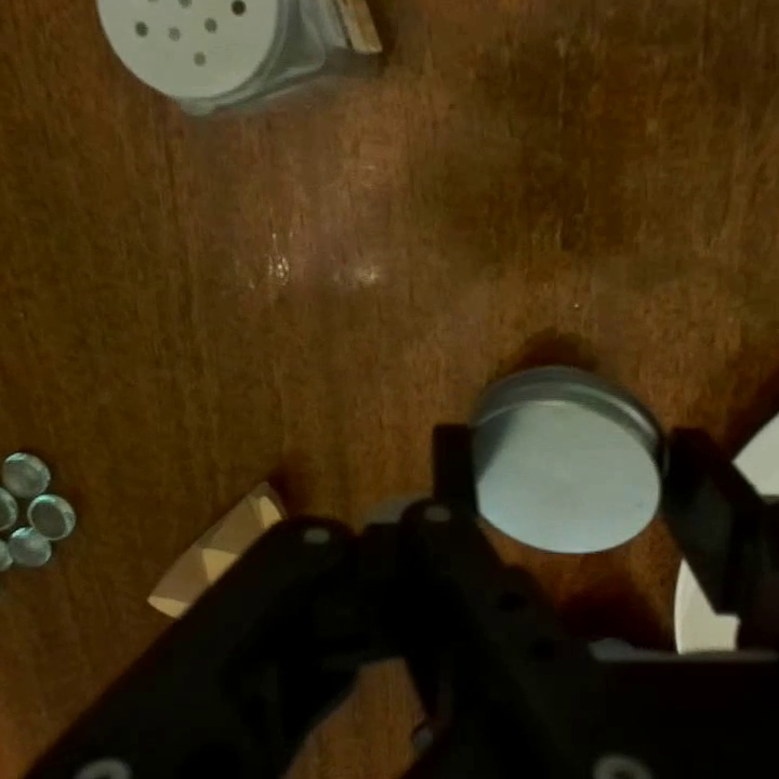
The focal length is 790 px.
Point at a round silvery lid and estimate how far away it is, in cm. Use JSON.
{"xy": [567, 476], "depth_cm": 16.4}
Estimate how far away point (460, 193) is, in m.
0.28
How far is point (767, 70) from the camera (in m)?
0.25
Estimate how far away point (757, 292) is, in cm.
27.9
